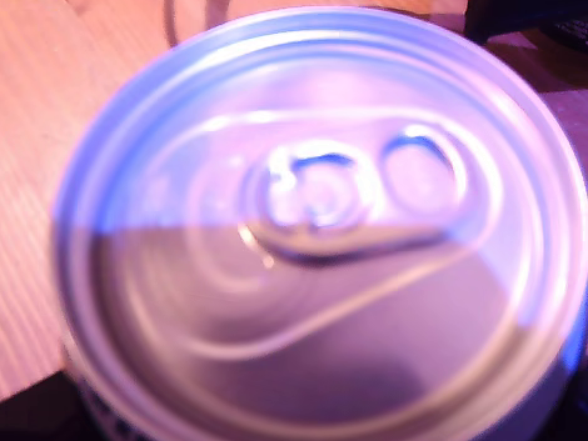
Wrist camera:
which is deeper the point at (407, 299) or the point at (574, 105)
the point at (574, 105)

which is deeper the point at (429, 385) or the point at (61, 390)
the point at (61, 390)

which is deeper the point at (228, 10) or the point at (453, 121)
the point at (228, 10)

